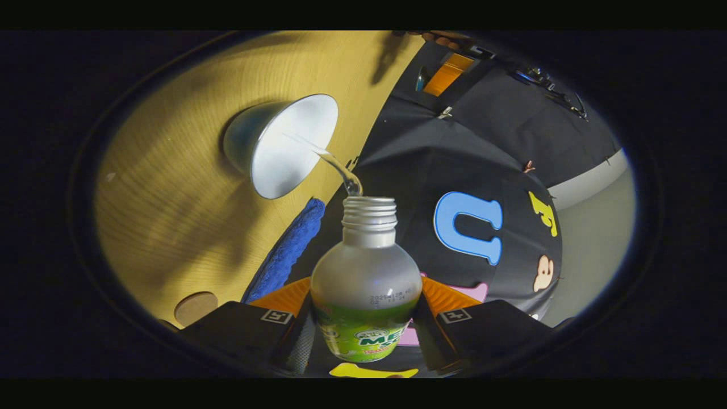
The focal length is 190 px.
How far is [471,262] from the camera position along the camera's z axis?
0.478 m

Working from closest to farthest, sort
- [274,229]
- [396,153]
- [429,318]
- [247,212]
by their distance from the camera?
[429,318], [247,212], [274,229], [396,153]

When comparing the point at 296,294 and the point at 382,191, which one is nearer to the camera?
the point at 296,294

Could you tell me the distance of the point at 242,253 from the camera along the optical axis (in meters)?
0.181

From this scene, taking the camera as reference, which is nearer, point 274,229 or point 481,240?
point 274,229

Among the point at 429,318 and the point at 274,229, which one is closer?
the point at 429,318

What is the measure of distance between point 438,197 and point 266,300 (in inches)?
22.97

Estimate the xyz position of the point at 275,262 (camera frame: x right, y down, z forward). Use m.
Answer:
(-0.157, 0.104, 0.278)

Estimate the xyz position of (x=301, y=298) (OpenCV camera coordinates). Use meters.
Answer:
(-0.038, 0.062, 0.094)

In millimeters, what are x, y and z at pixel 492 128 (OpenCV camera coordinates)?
(367, -264, 379)

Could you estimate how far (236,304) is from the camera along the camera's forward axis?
0.065 m

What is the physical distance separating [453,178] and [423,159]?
140 millimetres

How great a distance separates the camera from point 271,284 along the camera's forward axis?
0.886 feet

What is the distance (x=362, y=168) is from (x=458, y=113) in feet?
1.297

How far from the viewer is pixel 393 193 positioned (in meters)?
0.584

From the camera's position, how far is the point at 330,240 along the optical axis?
512mm

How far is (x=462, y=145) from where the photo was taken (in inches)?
17.73

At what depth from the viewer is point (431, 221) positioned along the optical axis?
53.5 cm

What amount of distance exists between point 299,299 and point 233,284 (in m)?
0.171

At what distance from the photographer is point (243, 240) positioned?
171mm

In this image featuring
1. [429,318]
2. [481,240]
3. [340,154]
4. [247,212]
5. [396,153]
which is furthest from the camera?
[396,153]

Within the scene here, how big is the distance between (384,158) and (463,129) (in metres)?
0.312

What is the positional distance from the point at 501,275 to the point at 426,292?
0.611 meters
